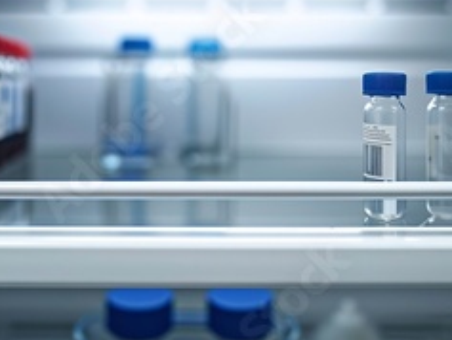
Seen from the camera, the blue vial cap at (140, 314) lies at a depth of 30cm.
